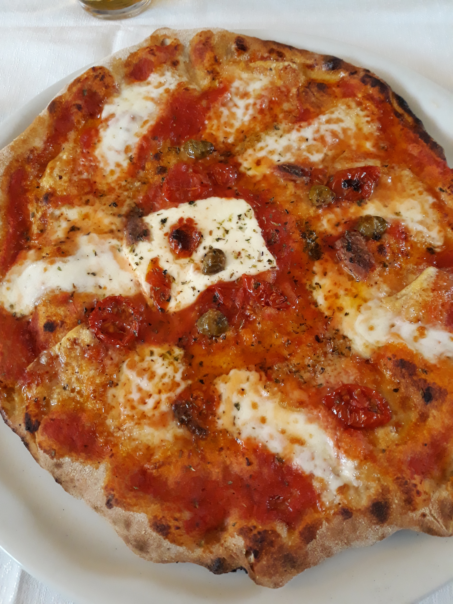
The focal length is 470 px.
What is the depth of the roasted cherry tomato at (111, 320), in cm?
21.8
